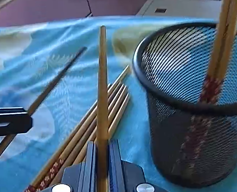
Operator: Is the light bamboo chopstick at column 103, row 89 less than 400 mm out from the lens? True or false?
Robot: True
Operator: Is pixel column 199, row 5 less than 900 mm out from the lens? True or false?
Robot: False
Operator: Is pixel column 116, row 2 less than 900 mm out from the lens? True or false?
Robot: False
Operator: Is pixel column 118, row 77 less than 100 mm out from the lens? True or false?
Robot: False
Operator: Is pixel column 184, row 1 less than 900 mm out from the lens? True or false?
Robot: False
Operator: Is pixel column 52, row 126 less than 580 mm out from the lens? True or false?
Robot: True
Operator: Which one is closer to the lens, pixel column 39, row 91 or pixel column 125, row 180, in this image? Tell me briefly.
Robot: Pixel column 125, row 180 is nearer the lens.
